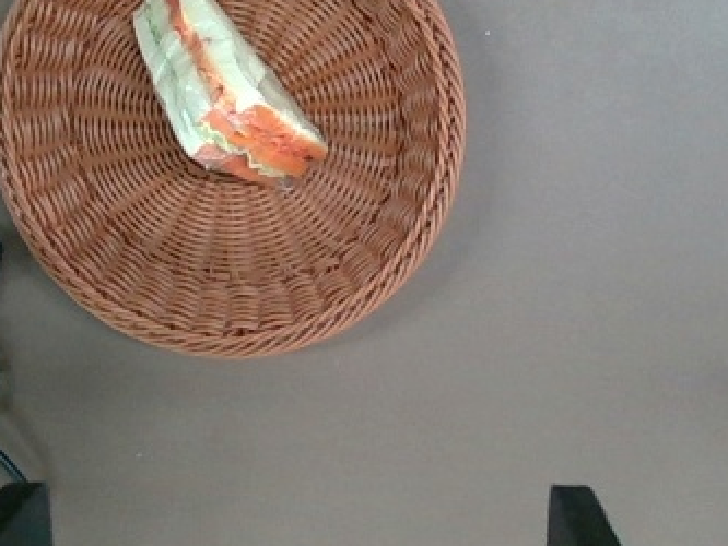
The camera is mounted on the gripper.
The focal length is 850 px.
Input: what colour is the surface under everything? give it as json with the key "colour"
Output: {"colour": "grey"}
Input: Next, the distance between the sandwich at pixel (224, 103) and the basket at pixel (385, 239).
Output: Approximately 154 mm
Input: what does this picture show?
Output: a wrapped sandwich sitting in a round woven basket on a plain grey surface, with dark gripper tips at the bottom edge.
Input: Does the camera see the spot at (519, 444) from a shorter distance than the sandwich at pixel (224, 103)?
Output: No
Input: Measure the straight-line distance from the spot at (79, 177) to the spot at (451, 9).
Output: Approximately 269 mm
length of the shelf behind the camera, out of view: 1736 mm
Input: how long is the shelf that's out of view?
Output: 1736 mm
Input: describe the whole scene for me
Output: a round brown wicker basket sits at the upper left, holding a sandwich in clear wrap with an orange filling. the rest of the view is mostly bare grey surface. two dark gripper tips poke in along the bottom, and a bit of dark cable shows at the left edge.
